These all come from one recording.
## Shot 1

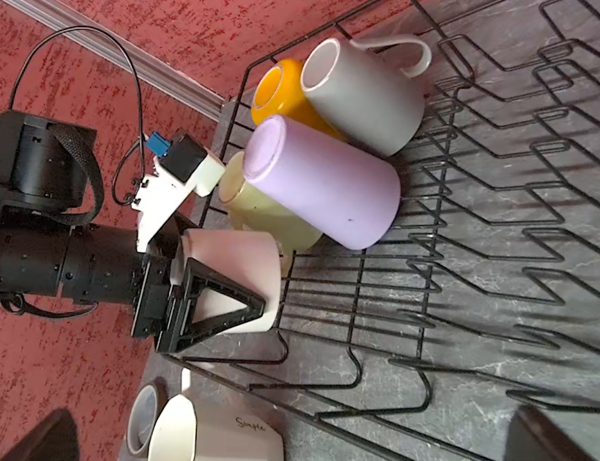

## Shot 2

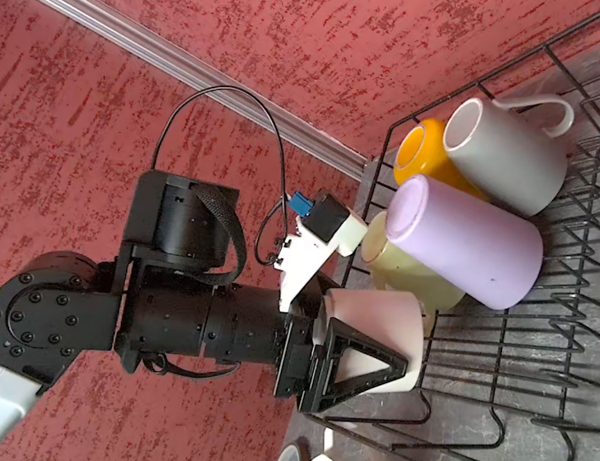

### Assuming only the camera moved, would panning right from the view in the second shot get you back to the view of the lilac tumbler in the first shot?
yes

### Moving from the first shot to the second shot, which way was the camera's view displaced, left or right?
left

